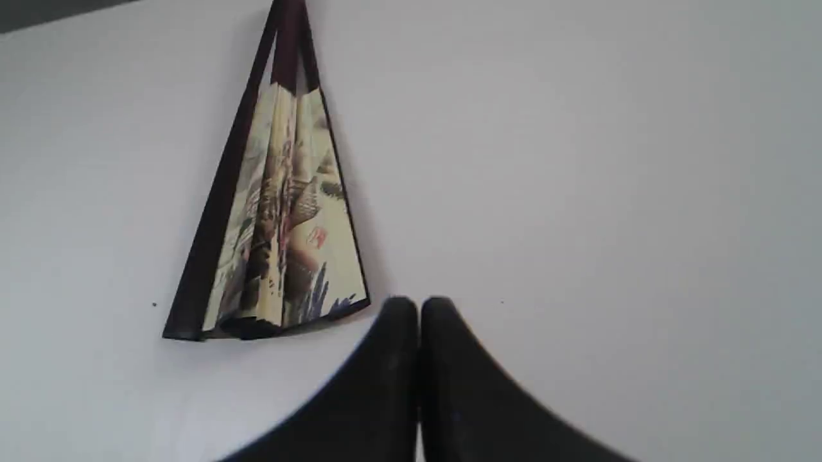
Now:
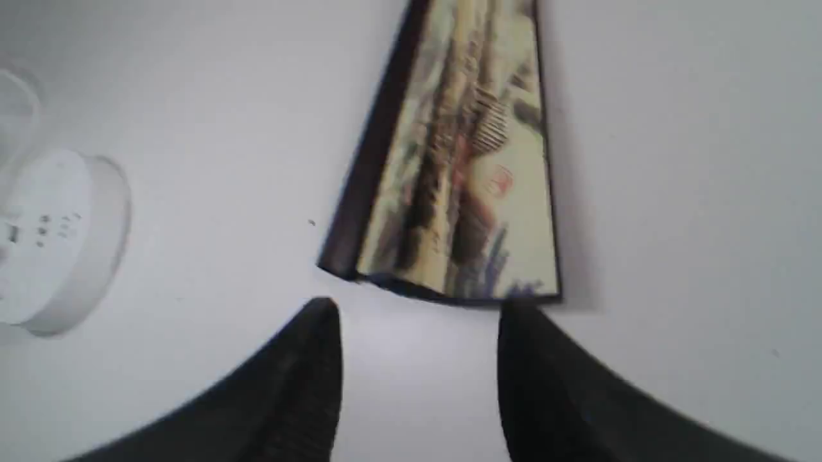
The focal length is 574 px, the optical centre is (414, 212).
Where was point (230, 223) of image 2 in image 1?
[65, 321]
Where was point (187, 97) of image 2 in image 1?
[2, 221]
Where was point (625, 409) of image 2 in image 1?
on the gripper
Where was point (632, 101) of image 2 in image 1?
[395, 167]
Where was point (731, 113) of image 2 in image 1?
[455, 166]
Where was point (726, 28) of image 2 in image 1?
[443, 117]
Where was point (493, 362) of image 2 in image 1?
[328, 364]
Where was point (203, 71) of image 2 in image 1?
[18, 196]
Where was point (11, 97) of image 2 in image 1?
out of view
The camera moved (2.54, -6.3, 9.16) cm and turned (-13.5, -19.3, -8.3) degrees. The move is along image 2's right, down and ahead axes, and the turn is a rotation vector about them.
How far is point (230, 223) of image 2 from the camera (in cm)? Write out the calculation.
In image 1: (65, 321)
Lens distortion: small
Corrected for the turn = (65, 321) rotated by (13.5, 19.3, 8.3) degrees = (293, 147)
Disparity in y = 147 − 223 = -76 px
Pixels from centre = 147 − 212 = -65 px
Depth = (focal length × move down − pixels from centre × move ahead) ÷ disparity = (574 × (-6.3) − (-65) × 9.16) ÷ (-76) = (-3616.2 − (-595.4)) ÷ (-76) = -3020.8 ÷ (-76) = 39.7 cm
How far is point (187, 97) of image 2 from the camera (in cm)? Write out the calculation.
In image 1: (2, 221)
Lens distortion: small
Corrected for the turn = (2, 221) rotated by (13.5, 19.3, 8.3) degrees = (249, 52)
Disparity in x = 249 − 187 = 62 px
Pixels from centre = 249 − 414 = -165 px
Depth = (focal length × move right − pixels from centre × move ahead) ÷ disparity = (574 × 2.54 − (-165) × 9.16) ÷ 62 = (1457.96 − (-1511.4)) ÷ 62 = 2969.36 ÷ 62 = 47.9 cm
